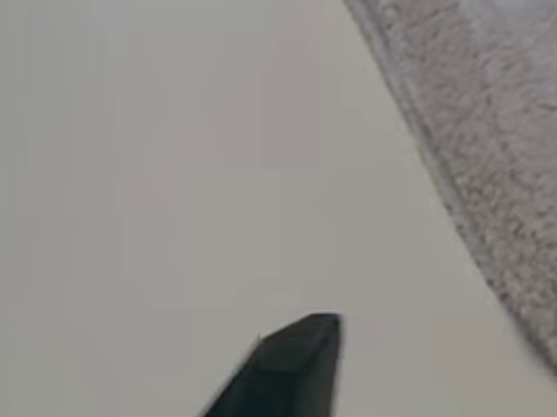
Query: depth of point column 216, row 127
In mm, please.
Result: About 212 mm
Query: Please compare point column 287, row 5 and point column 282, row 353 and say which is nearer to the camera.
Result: Point column 282, row 353
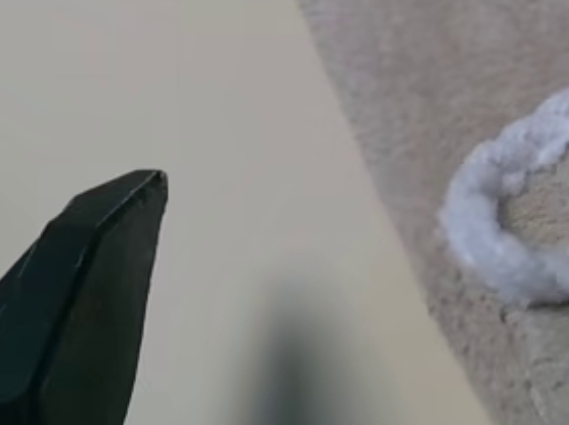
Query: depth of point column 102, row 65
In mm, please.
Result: About 204 mm
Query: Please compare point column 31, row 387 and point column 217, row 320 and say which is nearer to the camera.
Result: Point column 31, row 387
